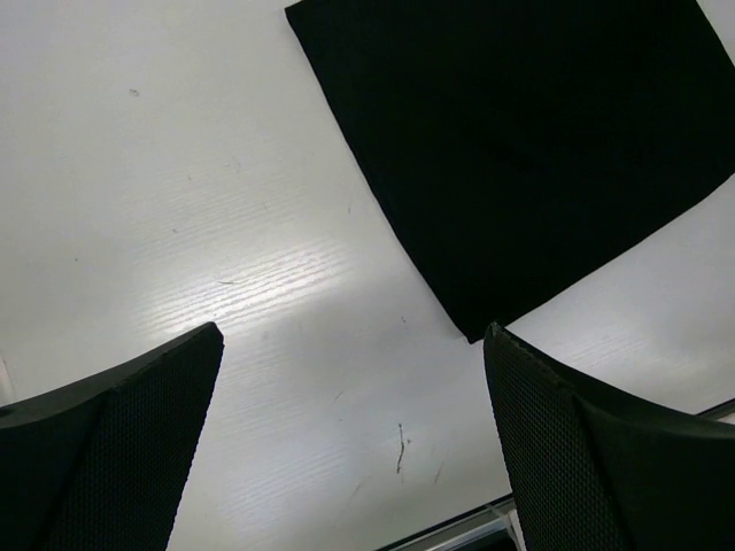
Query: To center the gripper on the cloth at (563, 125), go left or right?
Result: right
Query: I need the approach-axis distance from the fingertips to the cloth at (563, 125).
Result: 0.272 m
